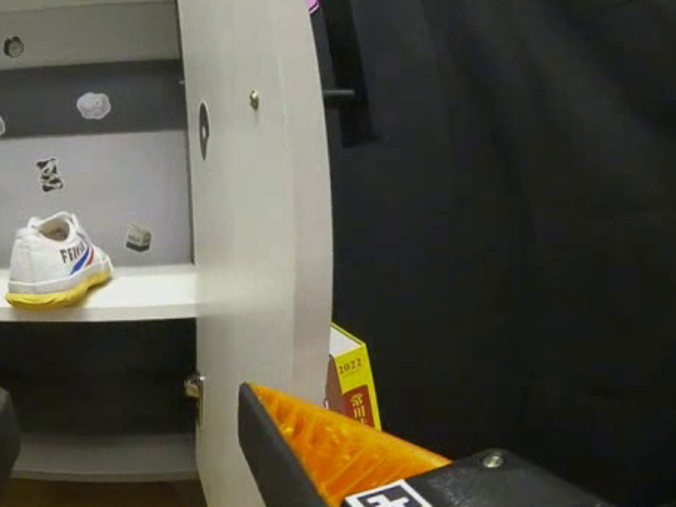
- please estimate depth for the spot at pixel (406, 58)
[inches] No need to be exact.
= 38
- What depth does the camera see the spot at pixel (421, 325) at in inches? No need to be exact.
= 40
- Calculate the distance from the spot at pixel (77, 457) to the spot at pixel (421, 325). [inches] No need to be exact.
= 30
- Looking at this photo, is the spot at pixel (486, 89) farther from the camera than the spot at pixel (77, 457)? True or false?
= True.
